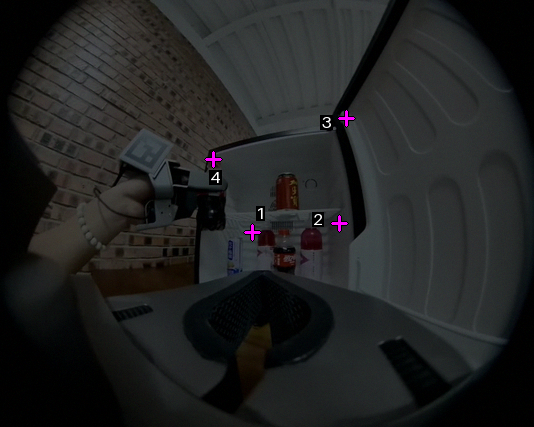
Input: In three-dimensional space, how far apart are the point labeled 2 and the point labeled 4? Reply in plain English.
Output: Somewhere around 33.3 cm.
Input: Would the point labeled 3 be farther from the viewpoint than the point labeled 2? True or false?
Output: False.
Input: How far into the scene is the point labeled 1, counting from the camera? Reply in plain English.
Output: That's 48.9 cm.
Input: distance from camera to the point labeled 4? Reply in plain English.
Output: 25.9 cm or so.
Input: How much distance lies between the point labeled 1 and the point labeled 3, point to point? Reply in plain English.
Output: Somewhere around 45.2 cm.
